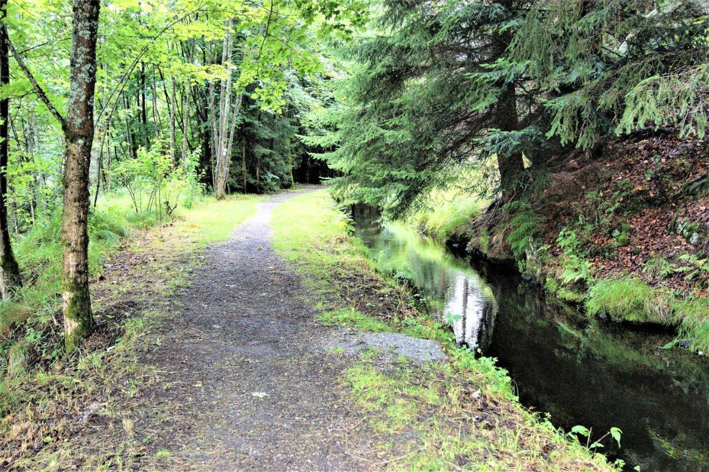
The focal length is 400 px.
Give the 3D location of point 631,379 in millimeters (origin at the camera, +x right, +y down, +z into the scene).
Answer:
(3731, 1931, 5383)

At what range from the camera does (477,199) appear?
38.4ft

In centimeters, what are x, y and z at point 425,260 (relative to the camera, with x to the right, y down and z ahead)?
(220, 77, 1241)

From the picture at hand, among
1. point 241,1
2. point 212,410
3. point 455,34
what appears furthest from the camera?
point 455,34

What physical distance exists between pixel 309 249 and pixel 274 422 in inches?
234

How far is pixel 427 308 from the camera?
318 inches

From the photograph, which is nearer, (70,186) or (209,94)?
(70,186)

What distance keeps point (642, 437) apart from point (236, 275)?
5.92 meters

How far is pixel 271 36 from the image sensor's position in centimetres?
588

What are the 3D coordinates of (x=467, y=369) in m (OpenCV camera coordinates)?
(1.19, 1.41, 4.23)

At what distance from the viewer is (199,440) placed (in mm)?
2865

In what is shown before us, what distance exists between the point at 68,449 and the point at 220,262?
4896 millimetres

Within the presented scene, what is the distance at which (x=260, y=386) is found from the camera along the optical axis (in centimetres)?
358

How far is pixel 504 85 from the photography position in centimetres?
784

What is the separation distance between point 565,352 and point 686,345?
1.72 m

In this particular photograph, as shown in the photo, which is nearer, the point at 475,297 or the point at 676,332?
the point at 676,332

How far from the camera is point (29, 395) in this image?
3510 millimetres

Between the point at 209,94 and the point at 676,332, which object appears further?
the point at 209,94

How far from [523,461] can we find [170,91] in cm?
2744

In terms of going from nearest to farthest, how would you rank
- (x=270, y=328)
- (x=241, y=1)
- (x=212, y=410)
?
(x=212, y=410)
(x=270, y=328)
(x=241, y=1)

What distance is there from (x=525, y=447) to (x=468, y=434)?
41 centimetres

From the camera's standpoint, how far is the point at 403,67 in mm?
9500

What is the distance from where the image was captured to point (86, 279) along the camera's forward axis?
4172 millimetres
